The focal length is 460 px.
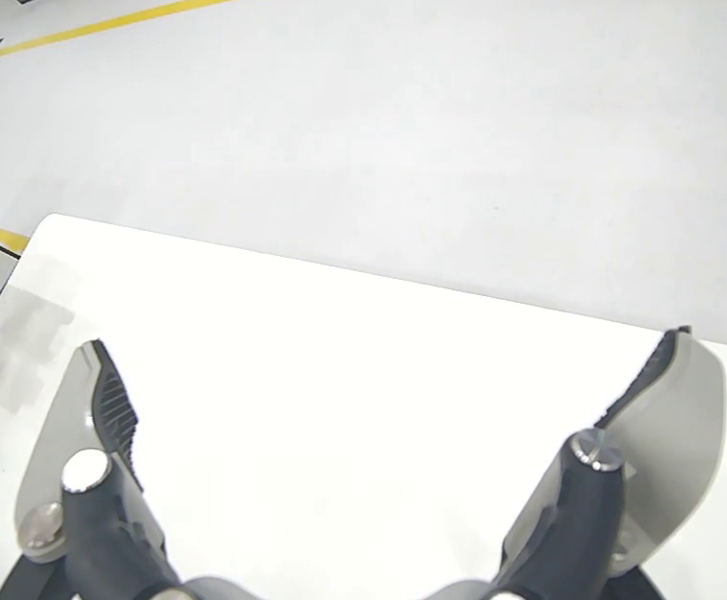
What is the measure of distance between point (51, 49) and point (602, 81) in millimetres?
3260

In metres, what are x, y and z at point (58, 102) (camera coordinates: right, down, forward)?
(-1.671, -1.088, 2.414)

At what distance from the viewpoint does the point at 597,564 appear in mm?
62

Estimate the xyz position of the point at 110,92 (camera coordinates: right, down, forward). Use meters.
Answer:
(-1.263, -1.037, 2.215)

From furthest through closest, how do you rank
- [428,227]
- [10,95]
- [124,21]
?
[10,95], [124,21], [428,227]

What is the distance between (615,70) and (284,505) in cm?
126.7

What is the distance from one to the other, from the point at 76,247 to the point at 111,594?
70.5 cm

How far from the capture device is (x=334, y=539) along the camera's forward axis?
349 mm

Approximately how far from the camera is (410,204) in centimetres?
121.3

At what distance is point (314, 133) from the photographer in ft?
4.886

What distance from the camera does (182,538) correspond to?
40.3 cm

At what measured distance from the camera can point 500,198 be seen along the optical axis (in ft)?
3.633

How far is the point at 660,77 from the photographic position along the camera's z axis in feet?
3.468

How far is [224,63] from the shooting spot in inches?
74.32

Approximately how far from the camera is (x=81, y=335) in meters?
0.565

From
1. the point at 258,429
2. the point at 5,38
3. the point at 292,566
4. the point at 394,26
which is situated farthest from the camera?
the point at 5,38

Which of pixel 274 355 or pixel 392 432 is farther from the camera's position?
pixel 274 355

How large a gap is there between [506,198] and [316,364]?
0.846m

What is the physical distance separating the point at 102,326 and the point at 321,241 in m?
0.787

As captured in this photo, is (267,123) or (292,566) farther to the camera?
(267,123)

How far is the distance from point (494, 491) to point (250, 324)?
276mm

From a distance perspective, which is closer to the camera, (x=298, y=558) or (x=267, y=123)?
(x=298, y=558)

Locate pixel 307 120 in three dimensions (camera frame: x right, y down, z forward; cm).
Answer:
(-19.4, -61.0, 152.9)
